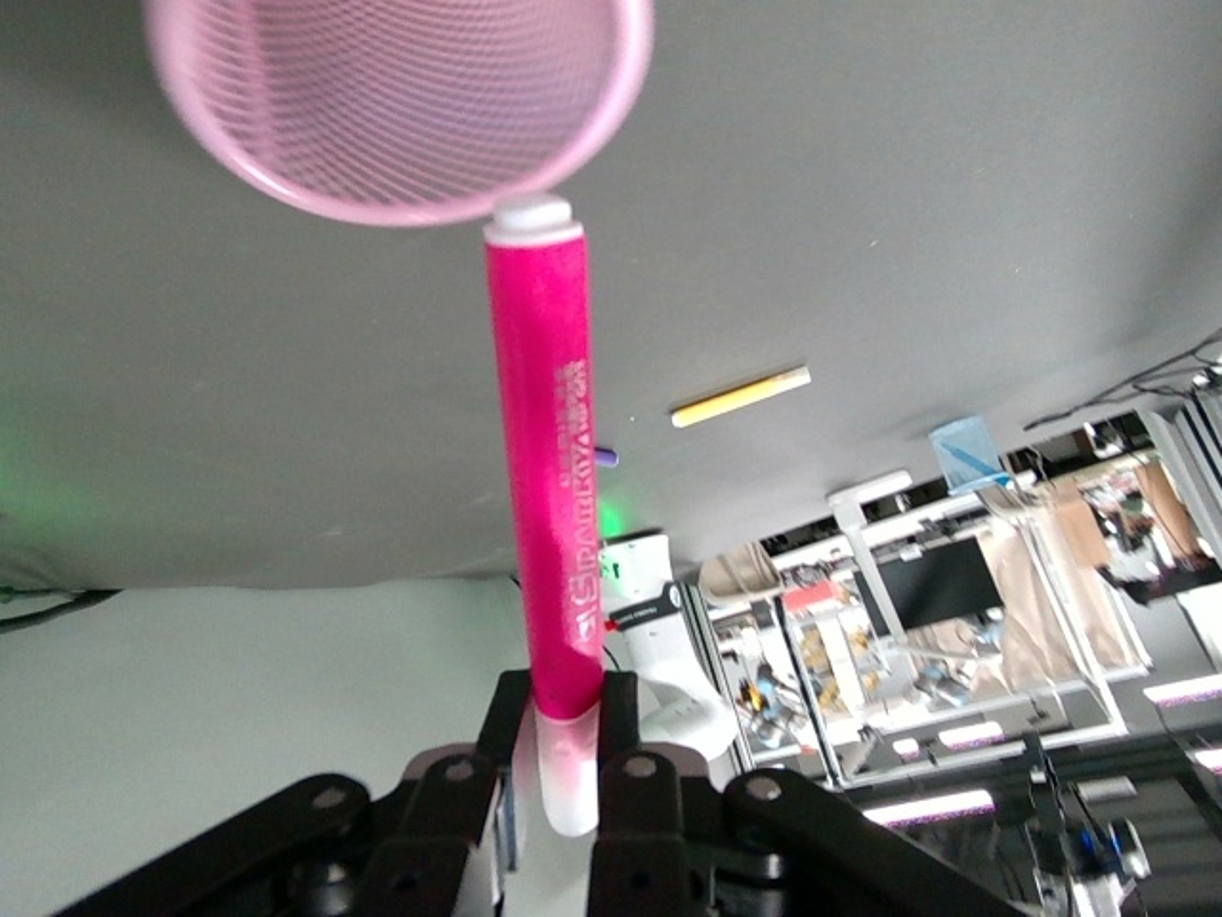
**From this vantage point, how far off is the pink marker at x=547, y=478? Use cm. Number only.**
13

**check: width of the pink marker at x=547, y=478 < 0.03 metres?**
yes

